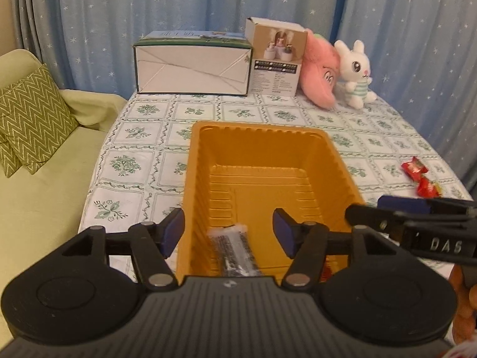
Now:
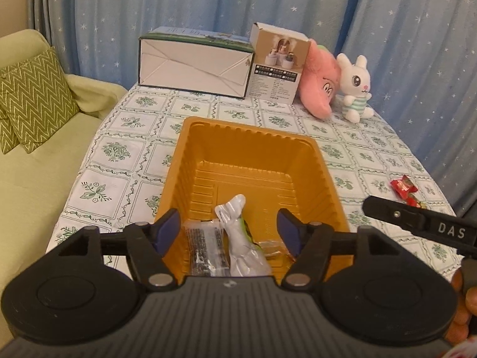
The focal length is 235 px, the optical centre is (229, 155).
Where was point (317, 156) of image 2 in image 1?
[330, 148]
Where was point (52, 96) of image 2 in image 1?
[50, 114]
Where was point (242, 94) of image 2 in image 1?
[244, 92]
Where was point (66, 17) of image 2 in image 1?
[55, 33]
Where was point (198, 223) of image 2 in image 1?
[221, 230]
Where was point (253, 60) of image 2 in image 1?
[251, 56]
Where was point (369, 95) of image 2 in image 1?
[370, 80]
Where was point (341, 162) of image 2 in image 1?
[351, 150]
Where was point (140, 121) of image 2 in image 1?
[145, 130]
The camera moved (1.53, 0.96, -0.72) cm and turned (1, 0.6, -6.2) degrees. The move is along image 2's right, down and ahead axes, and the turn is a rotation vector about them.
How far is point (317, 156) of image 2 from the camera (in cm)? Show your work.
Same point in image 1: (330, 148)
Lens distortion: too large to triangulate
Depth by eye ≈ 34.4 cm
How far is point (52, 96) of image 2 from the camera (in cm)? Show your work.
Same point in image 1: (50, 114)
Lens distortion: too large to triangulate
Depth by eye ≈ 81.3 cm
